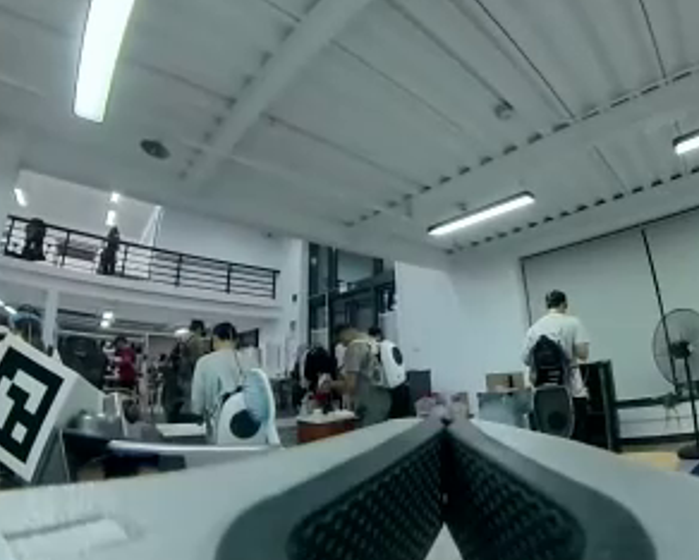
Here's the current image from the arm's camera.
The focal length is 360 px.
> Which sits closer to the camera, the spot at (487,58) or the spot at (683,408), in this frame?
The spot at (487,58)
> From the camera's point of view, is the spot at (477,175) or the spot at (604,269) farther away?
The spot at (604,269)
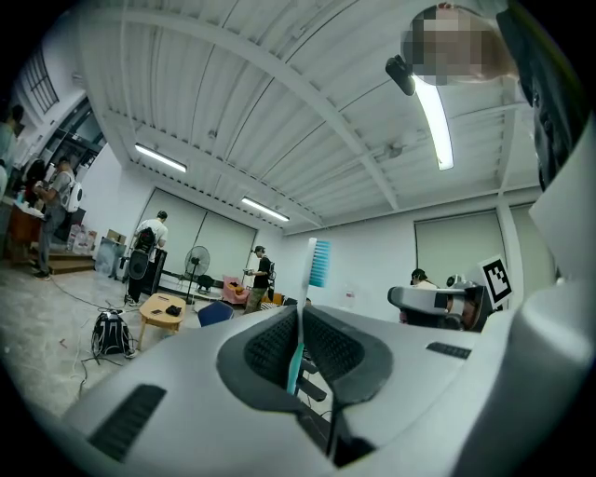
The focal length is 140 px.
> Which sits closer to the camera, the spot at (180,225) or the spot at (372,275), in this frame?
The spot at (372,275)
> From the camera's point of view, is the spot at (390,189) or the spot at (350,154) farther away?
The spot at (390,189)
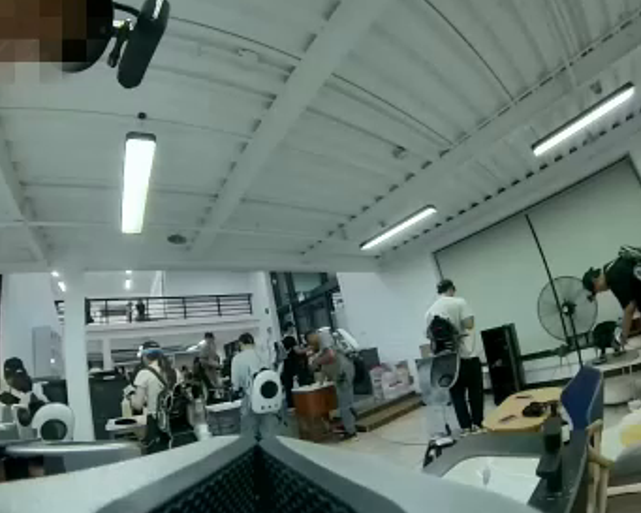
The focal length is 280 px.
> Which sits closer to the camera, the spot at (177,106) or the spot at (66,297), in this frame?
The spot at (177,106)
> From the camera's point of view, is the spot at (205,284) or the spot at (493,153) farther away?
The spot at (205,284)
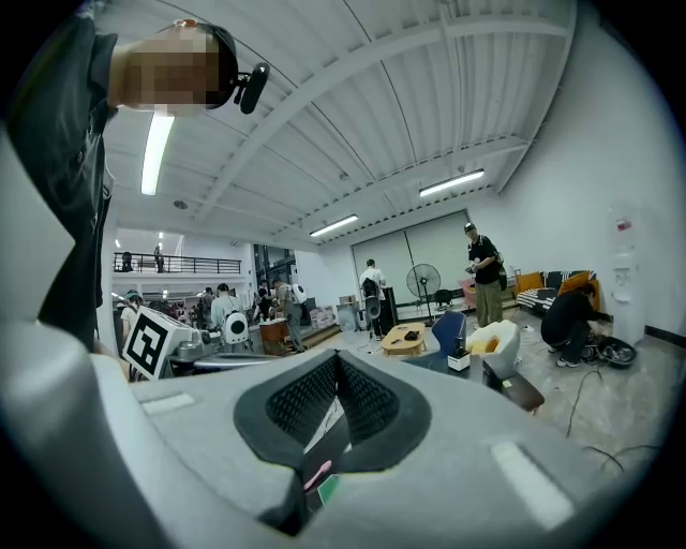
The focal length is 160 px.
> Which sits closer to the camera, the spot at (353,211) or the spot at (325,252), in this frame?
The spot at (353,211)
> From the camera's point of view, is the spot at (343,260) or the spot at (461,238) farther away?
The spot at (343,260)
